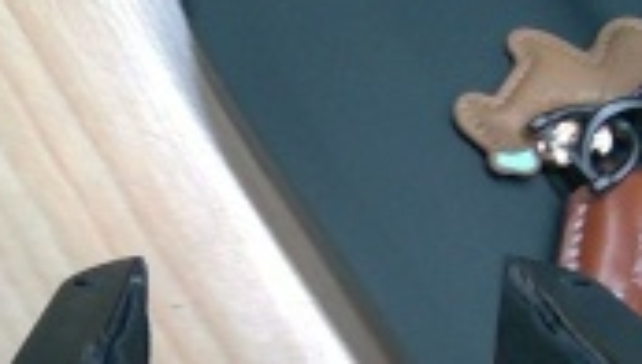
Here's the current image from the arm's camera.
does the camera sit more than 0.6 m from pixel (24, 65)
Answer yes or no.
No.
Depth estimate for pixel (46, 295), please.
0.206 m.
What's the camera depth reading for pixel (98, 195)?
0.215 m.
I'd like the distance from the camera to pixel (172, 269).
0.208 m.
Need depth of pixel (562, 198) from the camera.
0.214 m.
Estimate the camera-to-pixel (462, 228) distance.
0.211 m.
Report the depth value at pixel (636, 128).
0.216 m.
